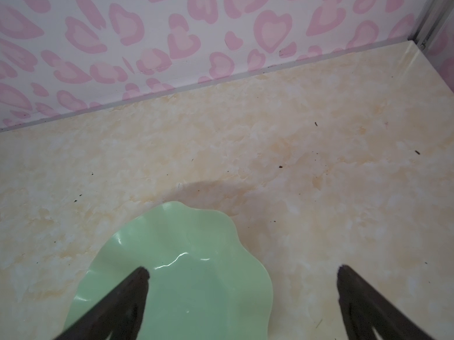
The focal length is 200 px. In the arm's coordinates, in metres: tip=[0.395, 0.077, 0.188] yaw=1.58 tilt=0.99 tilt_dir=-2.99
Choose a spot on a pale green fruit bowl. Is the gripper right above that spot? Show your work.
Pale green fruit bowl: at (210, 295)
Going straight down, the gripper lands at: (263, 278)
Offset right in the picture: about -0.072 m
Offset up in the picture: about -0.016 m
Picture right, in the arm's axes = (cos(yaw), sin(yaw)) = (cos(1.58), sin(1.58)) = (-0.009, 1.000)
Picture up, in the arm's axes = (-sin(yaw), cos(yaw)) = (-1.000, -0.009)
Move = offset right * picture right + offset up * picture up = -0.072 * (-0.009, 1.000) + (-0.016) * (-1.000, -0.009) = (0.017, -0.072) m
Target = tip + move = (0.395, 0.077) + (0.017, -0.072) = (0.412, 0.005) m
Distance to move = sqrt(0.017^2 + (-0.072)^2) = 0.074 m
Lined up (within 0.02 m)? 0.074 >= 0.02, so no
